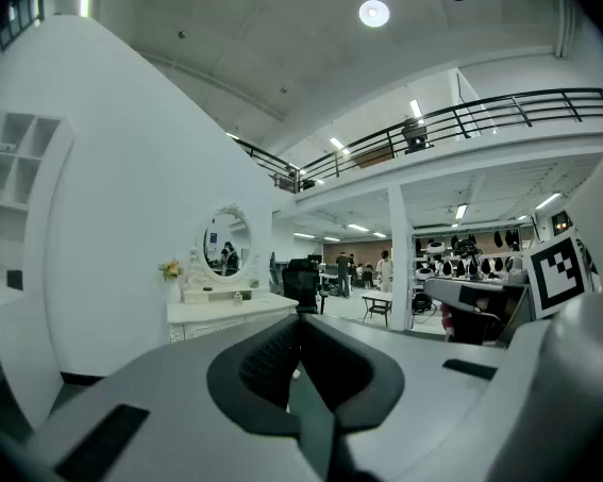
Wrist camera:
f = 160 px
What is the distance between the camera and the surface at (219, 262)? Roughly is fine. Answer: approx. 1.4 m
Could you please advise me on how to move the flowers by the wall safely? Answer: Grip the vase gently around its body and keep it upright, taking care not to crush the blooms or knock the furniture beside it.
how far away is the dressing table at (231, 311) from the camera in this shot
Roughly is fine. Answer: approx. 1.0 m
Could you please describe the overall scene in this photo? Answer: This is a wide, fisheye view of a bright, high-ceilinged indoor space with white walls and an upper level edged by a dark railing. A white vanity with an ornate oval mirror stands against the wall, with flowers and a black office chair close by. In the background, several people are standing or working in an open area, and part of a black-and-white marker board is visible on the right.
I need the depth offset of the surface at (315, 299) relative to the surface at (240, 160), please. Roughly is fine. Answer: approx. 0.7 m
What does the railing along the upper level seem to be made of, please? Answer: Dark-painted metal, it seems.
